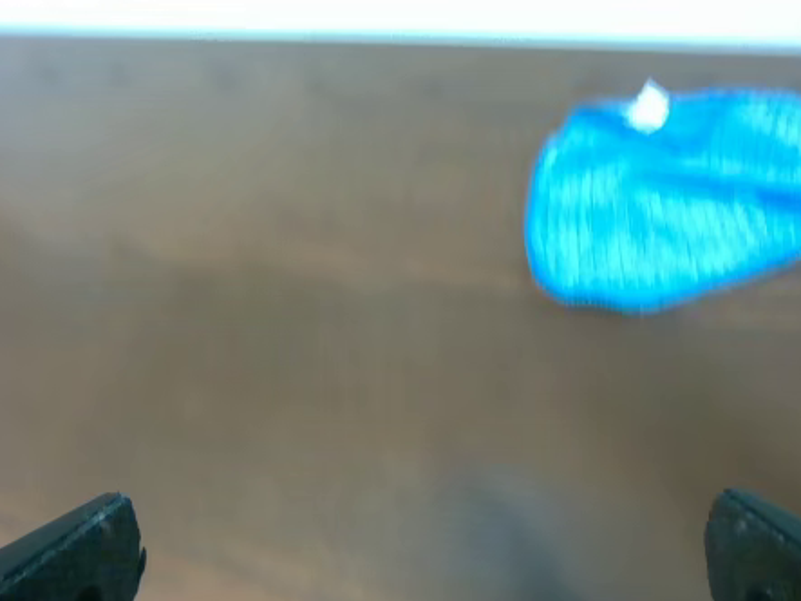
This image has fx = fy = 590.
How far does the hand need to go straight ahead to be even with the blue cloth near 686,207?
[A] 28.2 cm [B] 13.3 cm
A
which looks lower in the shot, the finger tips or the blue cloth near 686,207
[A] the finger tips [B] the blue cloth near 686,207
A
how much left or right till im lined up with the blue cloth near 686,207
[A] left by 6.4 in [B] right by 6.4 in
B
